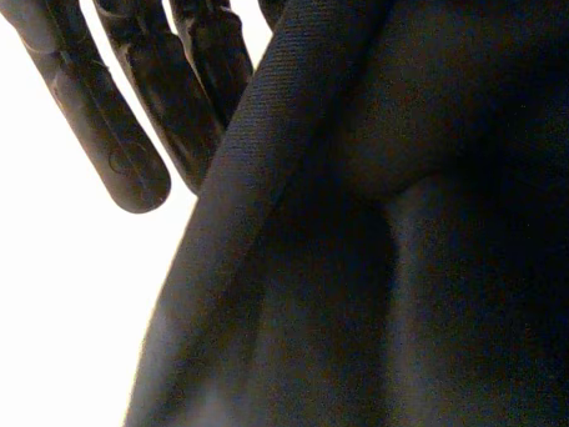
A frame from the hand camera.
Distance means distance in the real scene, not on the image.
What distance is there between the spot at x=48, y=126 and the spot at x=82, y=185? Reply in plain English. That's roughly 2.8 inches.
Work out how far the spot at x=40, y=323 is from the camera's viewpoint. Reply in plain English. About 20.1 inches.
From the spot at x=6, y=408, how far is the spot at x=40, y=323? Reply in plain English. About 3.7 inches.
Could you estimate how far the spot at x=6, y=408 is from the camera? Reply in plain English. 19.9 inches.
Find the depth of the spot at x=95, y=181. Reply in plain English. About 20.4 inches from the camera.
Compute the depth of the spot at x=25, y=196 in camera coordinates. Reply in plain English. That's 19.6 inches.
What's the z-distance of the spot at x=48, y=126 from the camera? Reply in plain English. The depth is 19.7 inches.
